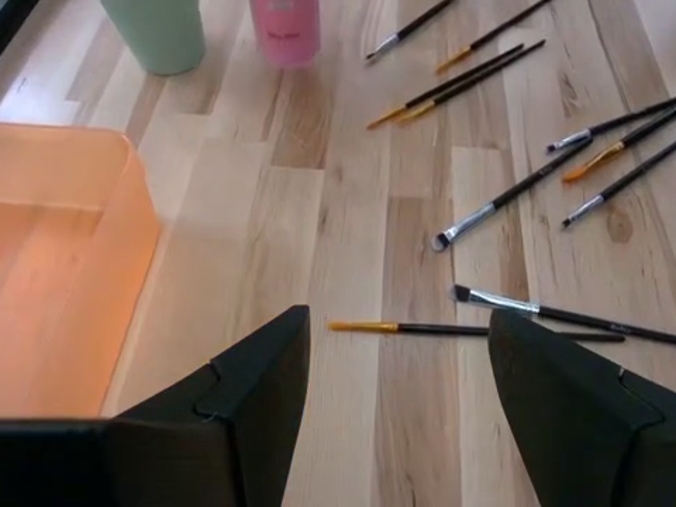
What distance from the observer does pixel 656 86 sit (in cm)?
35.4

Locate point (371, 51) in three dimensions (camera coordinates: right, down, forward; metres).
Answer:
(0.028, -0.168, 0.380)

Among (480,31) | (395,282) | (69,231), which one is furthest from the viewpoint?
(480,31)

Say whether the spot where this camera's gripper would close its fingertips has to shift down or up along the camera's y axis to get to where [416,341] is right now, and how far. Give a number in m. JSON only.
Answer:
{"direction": "down", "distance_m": 0.029}

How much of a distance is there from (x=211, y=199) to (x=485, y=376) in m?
0.203

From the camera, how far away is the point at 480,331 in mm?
254

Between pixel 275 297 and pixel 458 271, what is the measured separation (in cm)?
11.1

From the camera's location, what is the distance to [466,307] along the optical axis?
0.264 m

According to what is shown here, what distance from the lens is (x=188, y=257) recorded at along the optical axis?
0.285m

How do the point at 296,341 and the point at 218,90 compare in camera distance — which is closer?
the point at 296,341

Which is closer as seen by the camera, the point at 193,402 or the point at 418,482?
the point at 193,402

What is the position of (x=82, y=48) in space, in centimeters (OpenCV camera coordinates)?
(-21.1, -17.0, 38.7)

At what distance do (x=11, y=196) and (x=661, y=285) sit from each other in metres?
0.414

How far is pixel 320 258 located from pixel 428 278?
67mm

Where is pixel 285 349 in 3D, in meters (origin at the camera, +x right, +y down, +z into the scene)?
(-0.009, 0.017, 0.083)

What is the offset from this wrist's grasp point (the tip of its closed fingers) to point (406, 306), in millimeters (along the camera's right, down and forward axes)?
(24, 11, 156)

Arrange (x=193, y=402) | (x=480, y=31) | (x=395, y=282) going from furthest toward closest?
(x=480, y=31) → (x=395, y=282) → (x=193, y=402)

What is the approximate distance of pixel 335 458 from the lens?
226mm

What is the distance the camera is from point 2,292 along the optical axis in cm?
27.5

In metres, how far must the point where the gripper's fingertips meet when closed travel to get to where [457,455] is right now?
0.148

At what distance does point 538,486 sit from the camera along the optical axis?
0.270ft

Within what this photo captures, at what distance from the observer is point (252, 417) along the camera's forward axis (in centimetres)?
6.7

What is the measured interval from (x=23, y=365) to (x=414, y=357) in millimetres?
213

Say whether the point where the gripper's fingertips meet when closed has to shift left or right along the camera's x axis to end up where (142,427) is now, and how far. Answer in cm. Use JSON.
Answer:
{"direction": "left", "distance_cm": 3.3}

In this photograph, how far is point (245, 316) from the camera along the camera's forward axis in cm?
26.5

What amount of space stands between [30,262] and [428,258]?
0.798 ft
